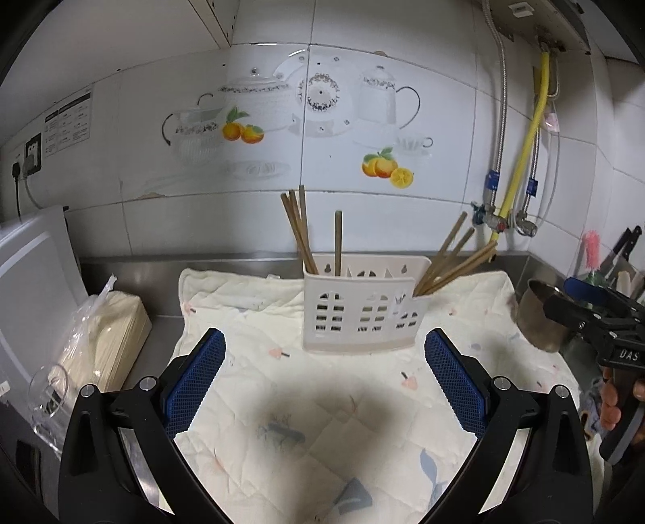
Along the camera's viewing axis, the white utensil caddy at (363, 315) is 33.7 cm out.
In this photo, of the quilted cloth at (282, 323) and the spot at pixel (498, 386), the one closer to the camera is the spot at pixel (498, 386).
The camera is separated from the spot at pixel (294, 267) by 41.0 cm.
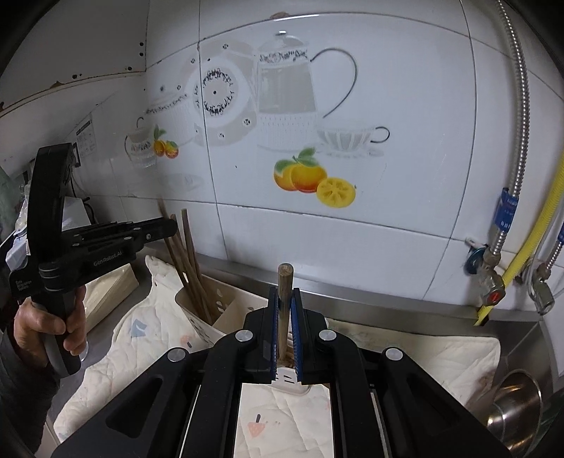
Along the camera's viewing axis, the steel counter at (356, 305) is 28.7 cm out.
In this photo, of the spot at pixel (305, 103) and the white quilted cloth at (437, 356), the one closer to the camera is the spot at pixel (305, 103).
The camera is separated from the spot at pixel (349, 204) by 24.3 cm.
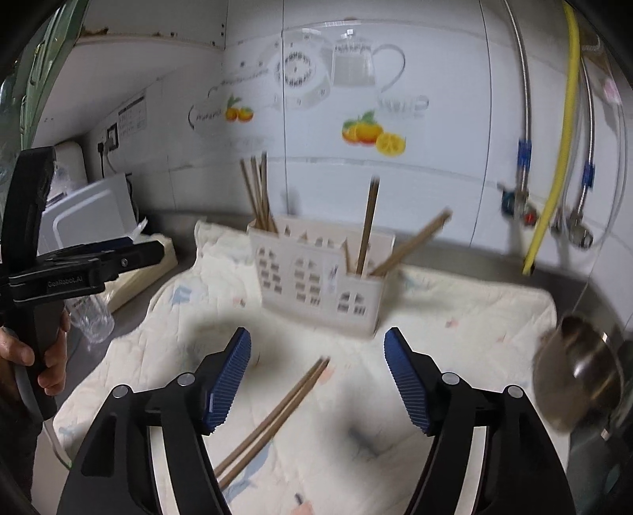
Along the camera's viewing axis, the white slotted holder at (316, 277) is 30.8 cm out.
In this photo, of the spot at pixel (166, 361) and the quilted cloth at (454, 309), the one closer to the camera is the spot at pixel (166, 361).
The camera is separated from the spot at pixel (242, 221) by 45.2 cm.
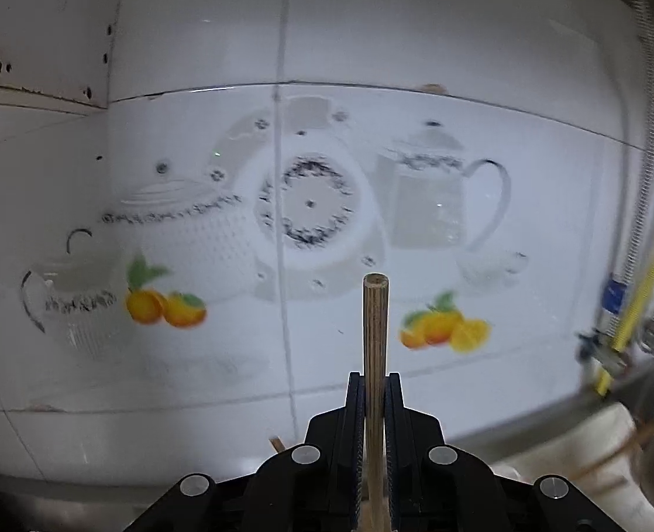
Along the camera's viewing axis, the spot at pixel (548, 189) is 29.3 cm out.
In this photo, of the spot at pixel (302, 515) and the spot at pixel (498, 58), the one closer to the camera is the spot at pixel (302, 515).
The camera is separated from the spot at pixel (567, 127) by 27.6 cm.
